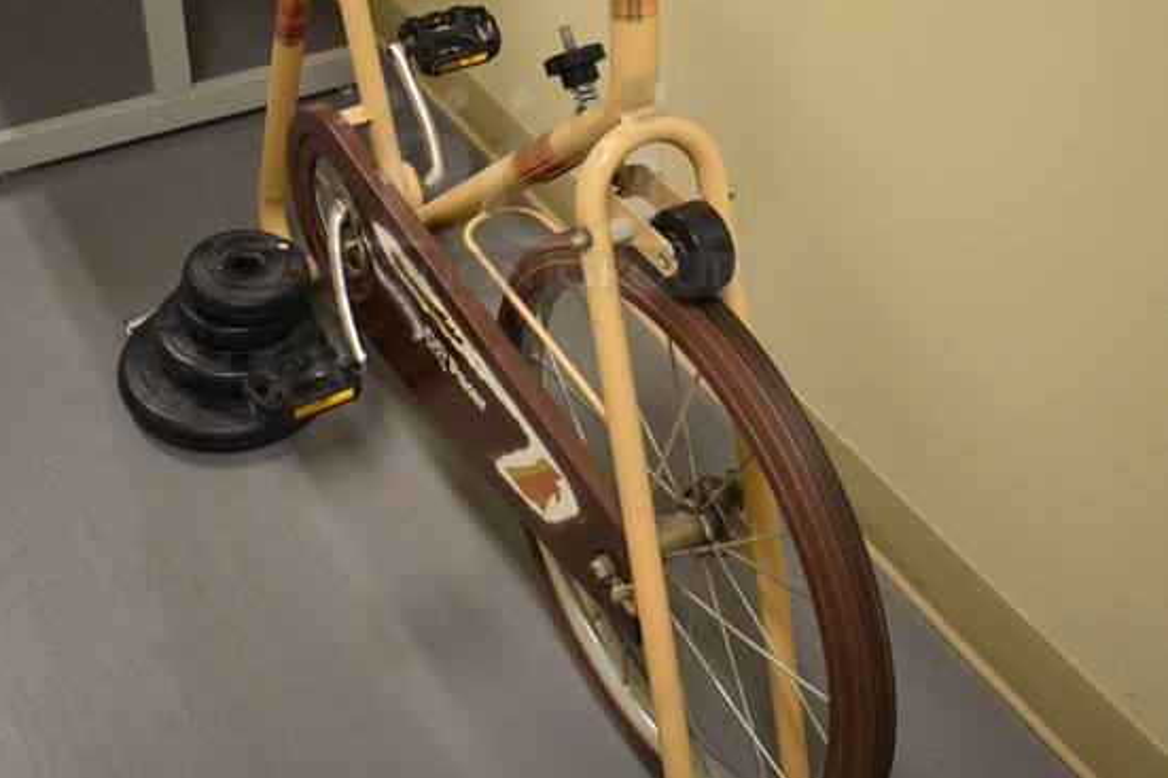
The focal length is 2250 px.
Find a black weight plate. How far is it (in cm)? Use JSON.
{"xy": [187, 403], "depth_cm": 239.7}
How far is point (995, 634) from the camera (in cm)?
216.1
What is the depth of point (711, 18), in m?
2.36
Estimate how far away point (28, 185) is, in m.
2.83
